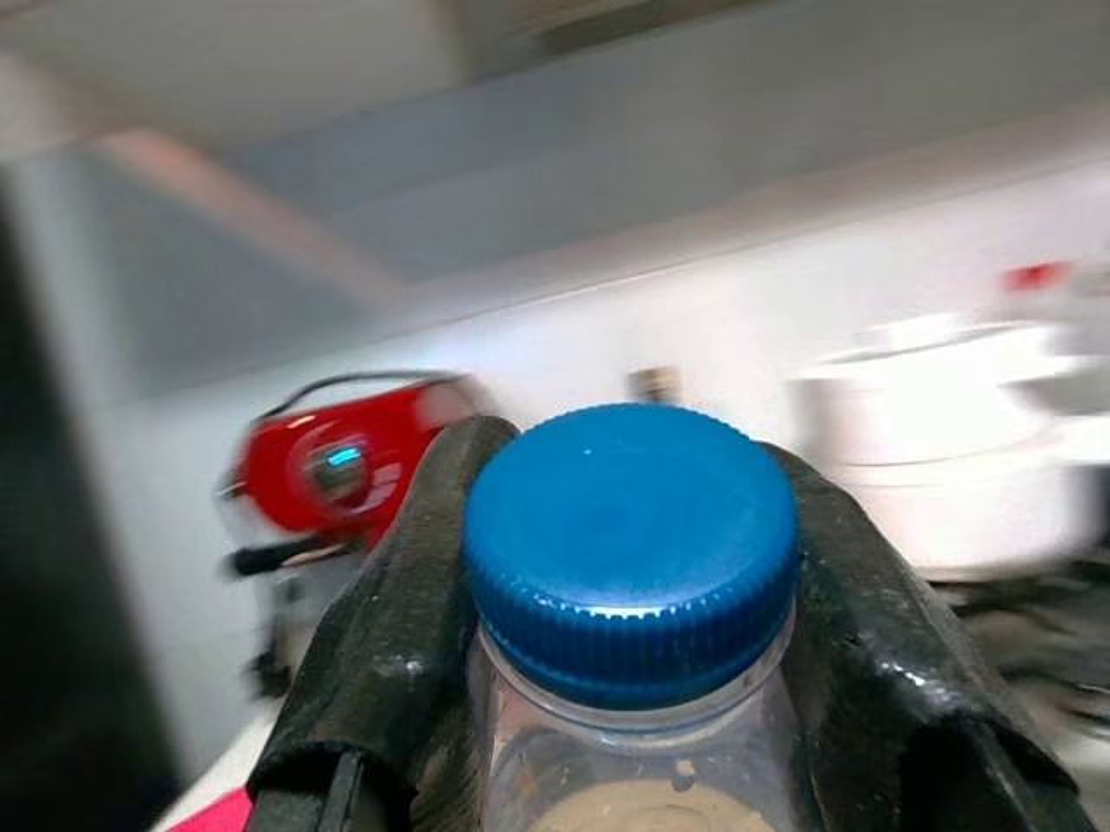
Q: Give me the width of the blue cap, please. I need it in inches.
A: 1.1
